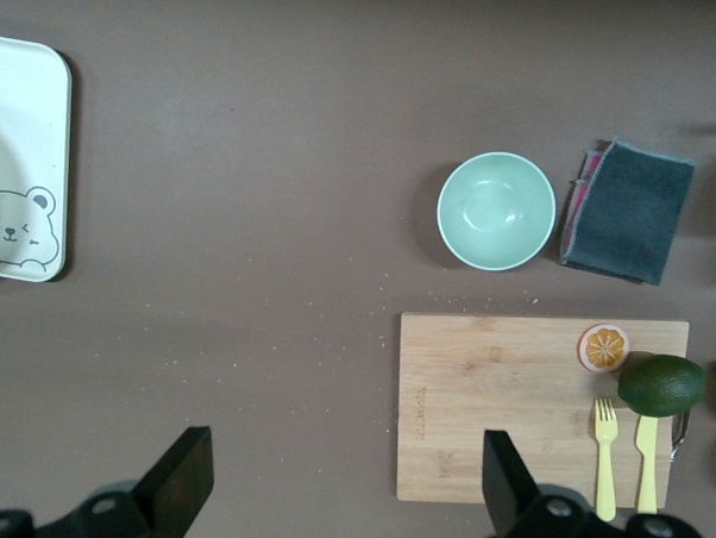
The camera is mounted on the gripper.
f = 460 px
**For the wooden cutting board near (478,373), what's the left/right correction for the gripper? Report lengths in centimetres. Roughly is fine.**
right: 13

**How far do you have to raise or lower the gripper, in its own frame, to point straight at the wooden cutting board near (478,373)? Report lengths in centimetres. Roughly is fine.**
down: 10

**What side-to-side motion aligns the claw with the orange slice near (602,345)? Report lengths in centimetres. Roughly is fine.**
right: 26

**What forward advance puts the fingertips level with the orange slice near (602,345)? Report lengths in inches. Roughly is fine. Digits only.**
14

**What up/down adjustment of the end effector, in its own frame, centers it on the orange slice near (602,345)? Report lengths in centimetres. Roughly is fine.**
down: 6

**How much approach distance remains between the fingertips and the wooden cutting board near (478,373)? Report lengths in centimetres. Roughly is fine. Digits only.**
36

